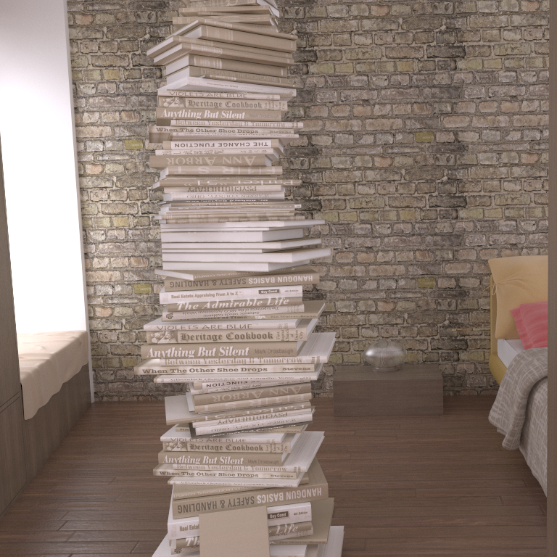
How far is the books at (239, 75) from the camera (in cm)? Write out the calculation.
Opposite edges: (166, 76), (293, 80)
Actual size ≈ 45.3 cm
Apparent size = √((293 − 166)² + (80 − 76)²) = 127 px
Focal length ≈ 640 px
Distance from the camera = focal length × actual size ÷ apparent size = 640 × 45.3 ÷ 127 = 228.3 cm
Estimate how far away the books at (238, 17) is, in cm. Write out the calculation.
Opposite edges: (202, 16), (273, 17)
Actual size ≈ 24.8 cm
Apparent size = √((273 − 202)² + (17 − 16)²) = 71 px
Distance from the camera = focal length × actual size ÷ apparent size = 640 × 24.8 ÷ 71 = 223.5 cm
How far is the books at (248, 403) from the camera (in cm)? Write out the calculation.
Opposite edges: (186, 401), (309, 400)
Actual size ≈ 44.7 cm
Apparent size = √((309 − 186)² + (401 − 400)²) = 123 px
Distance from the camera = focal length × actual size ÷ apparent size = 640 × 44.7 ÷ 123 = 232.6 cm
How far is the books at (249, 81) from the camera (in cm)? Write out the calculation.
Opposite edges: (202, 74), (298, 85)
Actual size ≈ 34.0 cm
Apparent size = √((298 − 202)² + (85 − 74)²) = 97 px
Distance from the camera = focal length × actual size ÷ apparent size = 640 × 34.0 ÷ 97 = 224.3 cm
